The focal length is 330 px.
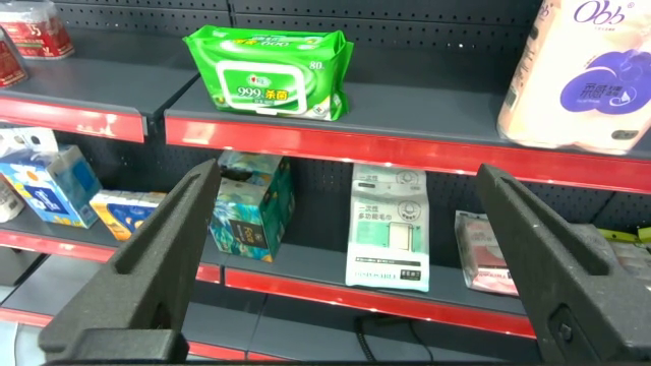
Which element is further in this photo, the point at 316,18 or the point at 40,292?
the point at 40,292

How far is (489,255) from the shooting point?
27.52 inches

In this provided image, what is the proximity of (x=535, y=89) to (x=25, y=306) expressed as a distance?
1.302 metres

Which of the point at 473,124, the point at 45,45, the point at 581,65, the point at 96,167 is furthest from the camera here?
the point at 96,167

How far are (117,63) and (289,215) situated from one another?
0.440m

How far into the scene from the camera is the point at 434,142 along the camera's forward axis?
1.366 feet

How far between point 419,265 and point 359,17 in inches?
18.93

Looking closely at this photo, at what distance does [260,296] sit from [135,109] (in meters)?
0.691

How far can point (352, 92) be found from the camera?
508 mm

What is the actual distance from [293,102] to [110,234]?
1.852ft

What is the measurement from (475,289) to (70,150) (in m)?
0.875

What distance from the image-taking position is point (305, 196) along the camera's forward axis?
85.1cm

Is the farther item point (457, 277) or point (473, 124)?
point (457, 277)

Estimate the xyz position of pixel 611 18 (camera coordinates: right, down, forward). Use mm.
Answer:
(268, -155, 312)

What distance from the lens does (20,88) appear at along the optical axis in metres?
0.493

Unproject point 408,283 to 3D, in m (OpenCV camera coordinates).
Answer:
(0.167, 0.190, 0.660)

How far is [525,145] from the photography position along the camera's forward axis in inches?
16.03

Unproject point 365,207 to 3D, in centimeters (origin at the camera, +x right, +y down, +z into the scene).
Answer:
(8.8, 4.5, 70.5)

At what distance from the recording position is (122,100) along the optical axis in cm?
46.6

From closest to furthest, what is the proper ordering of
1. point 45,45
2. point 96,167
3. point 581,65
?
1. point 581,65
2. point 45,45
3. point 96,167

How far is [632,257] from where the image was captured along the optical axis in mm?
699

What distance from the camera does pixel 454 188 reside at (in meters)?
0.797
